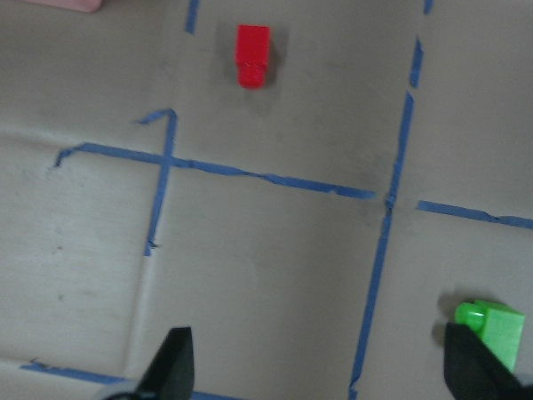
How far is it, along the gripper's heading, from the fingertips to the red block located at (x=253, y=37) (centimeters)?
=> 25.7 cm.
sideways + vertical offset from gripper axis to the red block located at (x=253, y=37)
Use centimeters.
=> Left: 4.4 cm and up: 17.3 cm.
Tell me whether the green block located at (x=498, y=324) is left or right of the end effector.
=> Right.
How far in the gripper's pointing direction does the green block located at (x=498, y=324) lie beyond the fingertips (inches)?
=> 9.3 in.
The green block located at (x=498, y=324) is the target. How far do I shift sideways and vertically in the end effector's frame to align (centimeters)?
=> Right: 19.7 cm and down: 10.5 cm.
